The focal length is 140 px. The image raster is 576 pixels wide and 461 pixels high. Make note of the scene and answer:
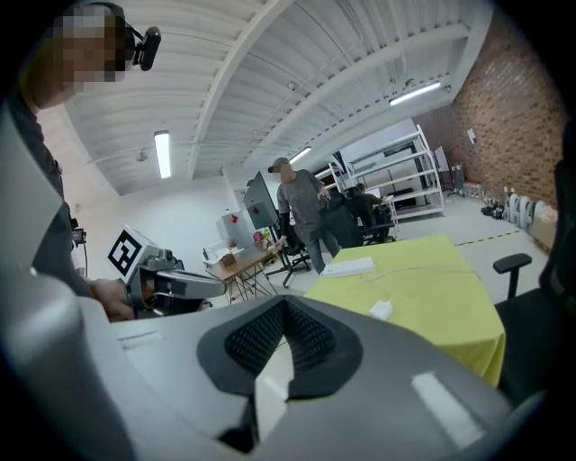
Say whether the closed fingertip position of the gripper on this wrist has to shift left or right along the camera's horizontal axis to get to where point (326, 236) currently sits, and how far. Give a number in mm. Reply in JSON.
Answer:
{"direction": "right", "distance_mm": 469}

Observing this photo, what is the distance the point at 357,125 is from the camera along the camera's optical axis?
9.613 ft

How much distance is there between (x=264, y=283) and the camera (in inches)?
96.49

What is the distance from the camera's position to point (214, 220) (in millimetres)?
3098

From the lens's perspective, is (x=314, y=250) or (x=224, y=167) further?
(x=224, y=167)

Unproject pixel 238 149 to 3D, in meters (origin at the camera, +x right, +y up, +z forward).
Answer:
(-1.162, 1.876, 2.850)

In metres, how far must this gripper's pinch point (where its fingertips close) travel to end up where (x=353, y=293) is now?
0.425

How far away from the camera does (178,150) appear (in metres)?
1.953

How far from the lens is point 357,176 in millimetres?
3287

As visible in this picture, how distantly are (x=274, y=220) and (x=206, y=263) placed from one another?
1811 millimetres

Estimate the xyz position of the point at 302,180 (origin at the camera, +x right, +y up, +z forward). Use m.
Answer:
(0.169, 0.511, 1.406)

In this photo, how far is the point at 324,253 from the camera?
286.2cm

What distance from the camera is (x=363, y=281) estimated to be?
1.495 feet

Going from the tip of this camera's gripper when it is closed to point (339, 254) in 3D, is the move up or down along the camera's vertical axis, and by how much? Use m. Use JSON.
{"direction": "down", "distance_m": 0.110}

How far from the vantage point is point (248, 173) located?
3788 millimetres

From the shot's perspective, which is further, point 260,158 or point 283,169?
point 260,158

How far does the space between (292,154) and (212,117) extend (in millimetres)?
2833

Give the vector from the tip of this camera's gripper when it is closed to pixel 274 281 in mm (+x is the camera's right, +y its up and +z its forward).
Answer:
(-216, -924, 2275)

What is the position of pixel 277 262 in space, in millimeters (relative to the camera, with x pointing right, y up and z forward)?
(-244, -887, 3423)

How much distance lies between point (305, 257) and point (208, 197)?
273.1 centimetres

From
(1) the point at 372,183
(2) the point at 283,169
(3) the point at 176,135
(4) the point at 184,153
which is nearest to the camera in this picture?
(2) the point at 283,169

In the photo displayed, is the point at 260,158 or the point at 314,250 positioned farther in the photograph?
the point at 260,158

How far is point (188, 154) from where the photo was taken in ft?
7.215

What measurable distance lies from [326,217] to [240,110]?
2.184 metres

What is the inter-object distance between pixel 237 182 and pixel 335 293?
3.732 metres

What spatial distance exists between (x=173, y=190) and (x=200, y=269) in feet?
6.467

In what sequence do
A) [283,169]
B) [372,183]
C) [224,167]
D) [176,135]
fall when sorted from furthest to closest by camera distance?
[372,183] → [224,167] → [176,135] → [283,169]
